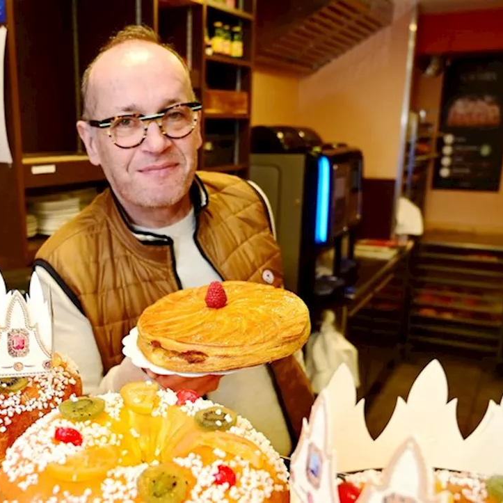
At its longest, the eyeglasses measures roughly 16.7 centimetres.
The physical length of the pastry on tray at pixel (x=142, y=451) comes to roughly 22.7 centimetres.
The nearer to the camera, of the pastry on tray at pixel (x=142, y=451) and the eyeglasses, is the pastry on tray.
